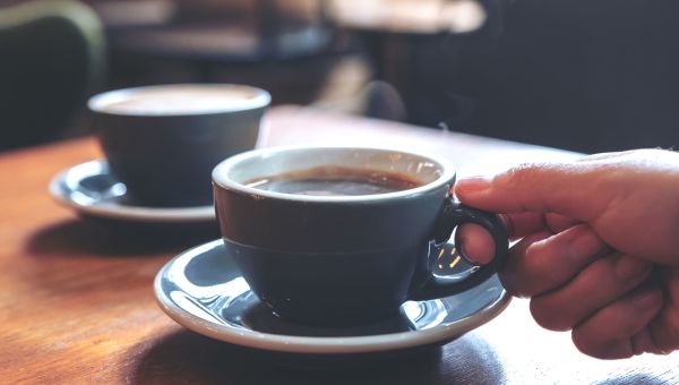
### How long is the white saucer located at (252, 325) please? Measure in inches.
5.4 inches.

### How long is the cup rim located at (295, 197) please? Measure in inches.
3.8 inches.

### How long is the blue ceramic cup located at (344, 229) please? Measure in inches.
4.5 inches.

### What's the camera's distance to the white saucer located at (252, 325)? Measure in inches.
20.0 inches.

